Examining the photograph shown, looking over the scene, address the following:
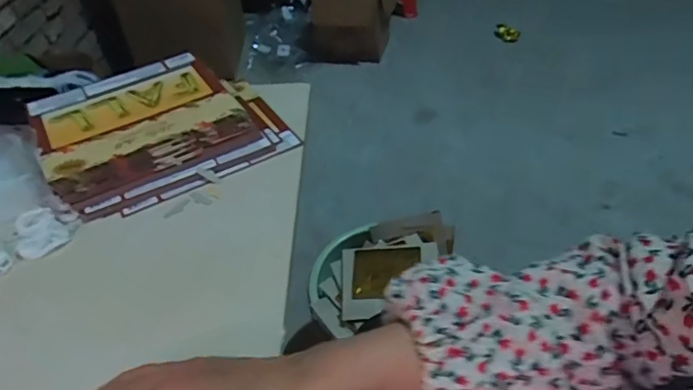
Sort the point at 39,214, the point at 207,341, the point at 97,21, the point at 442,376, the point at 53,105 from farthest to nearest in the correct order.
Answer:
the point at 97,21
the point at 53,105
the point at 39,214
the point at 207,341
the point at 442,376

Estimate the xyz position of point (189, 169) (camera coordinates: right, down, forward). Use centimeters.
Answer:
(-15.4, -2.5, 50.3)

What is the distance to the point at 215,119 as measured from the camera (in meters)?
0.52

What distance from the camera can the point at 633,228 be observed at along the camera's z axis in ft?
5.32

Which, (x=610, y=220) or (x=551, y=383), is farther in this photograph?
(x=610, y=220)

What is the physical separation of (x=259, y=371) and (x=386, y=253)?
761mm

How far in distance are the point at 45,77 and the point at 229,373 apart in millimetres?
1175

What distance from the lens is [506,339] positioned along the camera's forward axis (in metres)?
0.30

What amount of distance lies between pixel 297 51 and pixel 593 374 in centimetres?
193.1

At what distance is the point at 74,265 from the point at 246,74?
5.649ft

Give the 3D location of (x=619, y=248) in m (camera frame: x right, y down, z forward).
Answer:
(0.172, 0.034, 0.323)

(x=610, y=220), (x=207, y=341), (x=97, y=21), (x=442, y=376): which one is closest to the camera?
(x=442, y=376)

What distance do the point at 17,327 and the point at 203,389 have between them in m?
0.23

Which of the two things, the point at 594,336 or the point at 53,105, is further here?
the point at 53,105

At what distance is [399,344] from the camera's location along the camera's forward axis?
301 mm

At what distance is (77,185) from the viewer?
1.539 ft

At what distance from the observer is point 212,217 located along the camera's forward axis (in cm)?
48.3

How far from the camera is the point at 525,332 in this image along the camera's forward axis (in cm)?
29.8

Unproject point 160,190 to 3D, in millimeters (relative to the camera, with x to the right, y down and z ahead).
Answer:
(-180, -4, 495)

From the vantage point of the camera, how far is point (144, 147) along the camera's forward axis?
19.35 inches

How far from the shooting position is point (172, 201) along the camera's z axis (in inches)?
19.33

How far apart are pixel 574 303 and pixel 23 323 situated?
408mm
